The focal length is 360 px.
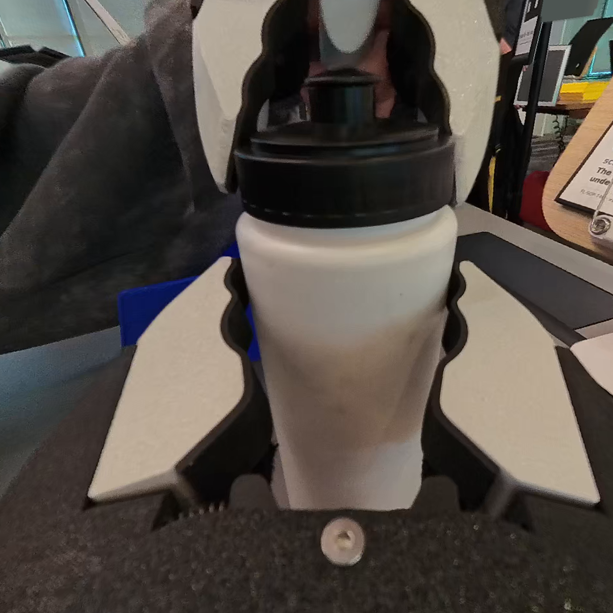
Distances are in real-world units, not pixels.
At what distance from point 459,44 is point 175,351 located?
0.418 feet

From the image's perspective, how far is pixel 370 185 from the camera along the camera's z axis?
81 millimetres

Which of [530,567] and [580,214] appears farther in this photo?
[580,214]

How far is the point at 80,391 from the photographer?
34.1 centimetres

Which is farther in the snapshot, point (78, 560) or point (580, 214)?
point (580, 214)

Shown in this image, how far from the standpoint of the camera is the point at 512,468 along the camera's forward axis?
0.195 feet

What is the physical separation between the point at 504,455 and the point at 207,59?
13.3 cm

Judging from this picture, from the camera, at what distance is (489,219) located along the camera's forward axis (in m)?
0.59

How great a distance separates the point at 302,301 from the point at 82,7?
18.688ft

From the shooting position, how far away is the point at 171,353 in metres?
0.09

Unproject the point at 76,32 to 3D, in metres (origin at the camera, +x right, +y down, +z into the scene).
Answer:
(-2.503, -3.047, 4.184)

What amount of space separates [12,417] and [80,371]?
5.6cm

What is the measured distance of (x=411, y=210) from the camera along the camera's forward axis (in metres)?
0.09

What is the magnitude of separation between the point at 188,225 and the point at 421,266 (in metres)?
0.22

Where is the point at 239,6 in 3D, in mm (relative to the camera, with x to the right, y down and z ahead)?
(-21, -97, 115)

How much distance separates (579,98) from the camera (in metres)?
2.18

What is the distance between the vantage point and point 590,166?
0.766 ft

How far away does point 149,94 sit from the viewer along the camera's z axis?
22.0cm

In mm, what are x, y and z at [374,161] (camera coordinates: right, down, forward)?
(16, -33, 79)
